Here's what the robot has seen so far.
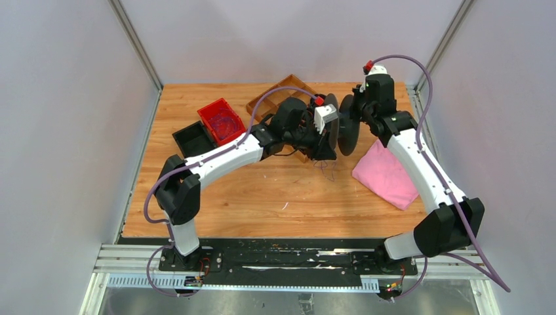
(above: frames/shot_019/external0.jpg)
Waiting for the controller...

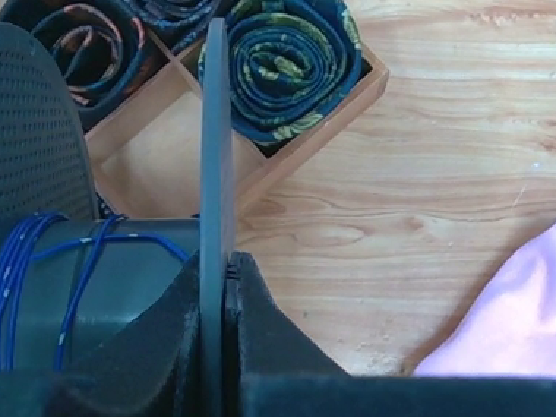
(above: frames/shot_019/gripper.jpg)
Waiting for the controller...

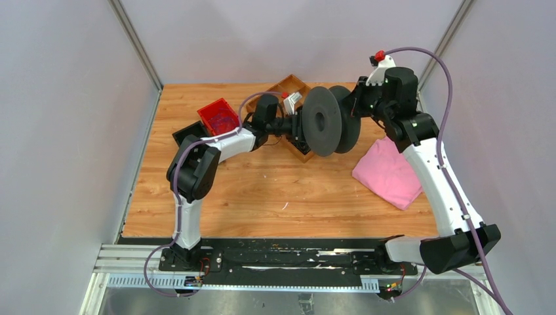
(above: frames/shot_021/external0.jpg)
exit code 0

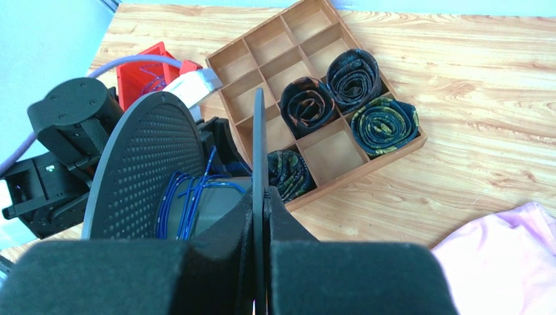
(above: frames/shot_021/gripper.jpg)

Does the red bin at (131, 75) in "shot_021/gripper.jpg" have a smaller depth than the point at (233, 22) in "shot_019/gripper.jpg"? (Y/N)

N

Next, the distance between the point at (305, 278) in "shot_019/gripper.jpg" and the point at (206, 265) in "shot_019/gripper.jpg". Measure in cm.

29.0 cm

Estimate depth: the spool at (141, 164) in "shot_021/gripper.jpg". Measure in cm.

14.0 cm

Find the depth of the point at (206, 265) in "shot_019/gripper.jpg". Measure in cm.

11.0 cm

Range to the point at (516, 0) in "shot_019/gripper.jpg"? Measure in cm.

40.5 cm

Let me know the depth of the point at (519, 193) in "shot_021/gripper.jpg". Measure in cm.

38.9 cm

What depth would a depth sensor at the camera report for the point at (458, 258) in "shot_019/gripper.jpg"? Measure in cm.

39.0 cm

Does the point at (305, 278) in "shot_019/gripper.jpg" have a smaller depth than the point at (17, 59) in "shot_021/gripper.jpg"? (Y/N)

Y

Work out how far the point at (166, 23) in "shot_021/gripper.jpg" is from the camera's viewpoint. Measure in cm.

70.5 cm

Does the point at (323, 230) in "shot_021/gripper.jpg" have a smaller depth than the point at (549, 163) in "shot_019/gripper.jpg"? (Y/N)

N

